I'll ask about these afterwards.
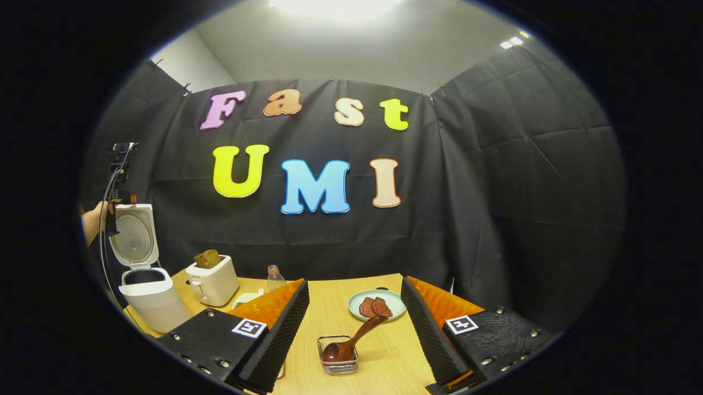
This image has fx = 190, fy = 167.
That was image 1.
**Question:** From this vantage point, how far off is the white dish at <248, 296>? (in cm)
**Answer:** 51.0 cm

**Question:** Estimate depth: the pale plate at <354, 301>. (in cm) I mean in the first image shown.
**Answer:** 53.8 cm

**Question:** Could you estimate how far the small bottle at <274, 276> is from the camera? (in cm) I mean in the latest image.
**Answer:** 42.2 cm

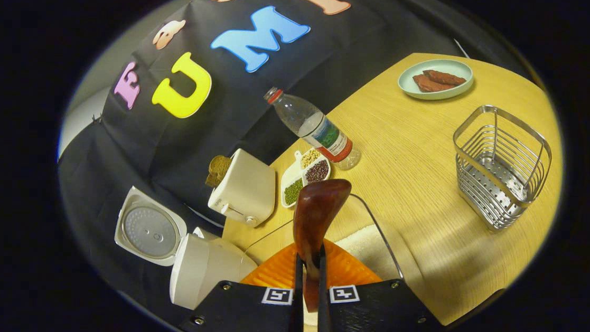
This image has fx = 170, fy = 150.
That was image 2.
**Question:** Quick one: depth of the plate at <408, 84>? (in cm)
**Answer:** 31.3 cm

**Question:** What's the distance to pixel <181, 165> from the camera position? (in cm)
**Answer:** 76.7 cm

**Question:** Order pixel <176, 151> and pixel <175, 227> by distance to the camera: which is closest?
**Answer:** pixel <175, 227>

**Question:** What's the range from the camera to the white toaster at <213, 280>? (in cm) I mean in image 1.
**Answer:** 40.7 cm

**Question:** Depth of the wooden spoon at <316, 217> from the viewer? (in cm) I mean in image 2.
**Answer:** 8.8 cm

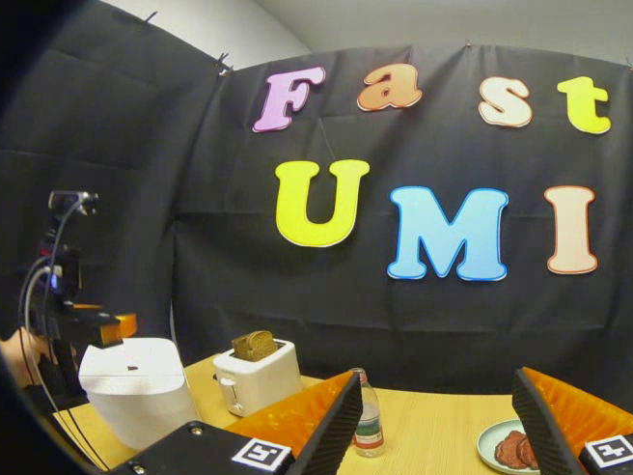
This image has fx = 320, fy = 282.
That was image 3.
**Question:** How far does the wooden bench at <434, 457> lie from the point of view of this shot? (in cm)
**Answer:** 40.7 cm

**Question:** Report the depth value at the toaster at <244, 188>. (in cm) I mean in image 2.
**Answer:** 39.7 cm

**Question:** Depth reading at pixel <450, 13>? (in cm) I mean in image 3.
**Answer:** 166.5 cm

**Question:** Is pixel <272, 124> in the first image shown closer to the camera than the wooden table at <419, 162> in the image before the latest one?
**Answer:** no

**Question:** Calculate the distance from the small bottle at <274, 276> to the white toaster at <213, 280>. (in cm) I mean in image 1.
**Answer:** 24.8 cm

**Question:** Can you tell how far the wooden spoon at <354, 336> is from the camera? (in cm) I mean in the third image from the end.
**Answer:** 24.7 cm

